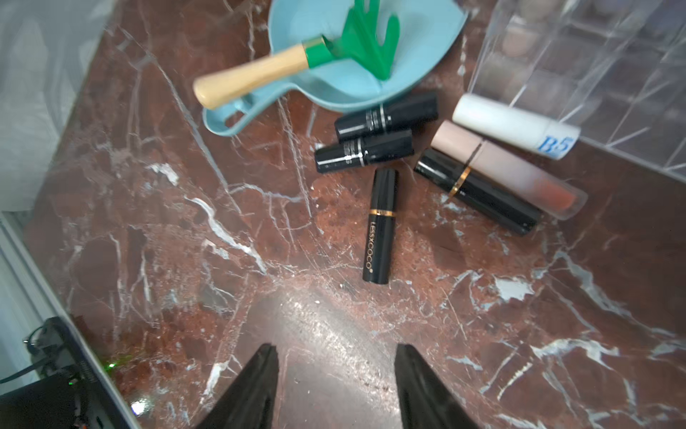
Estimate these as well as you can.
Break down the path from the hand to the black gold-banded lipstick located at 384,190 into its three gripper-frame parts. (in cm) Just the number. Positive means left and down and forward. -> -3.4, -2.6, 10.1
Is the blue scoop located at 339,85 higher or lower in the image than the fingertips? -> higher
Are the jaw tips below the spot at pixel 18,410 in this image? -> no
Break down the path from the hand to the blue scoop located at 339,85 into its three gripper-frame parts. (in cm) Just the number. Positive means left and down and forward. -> -0.2, -8.9, 16.7
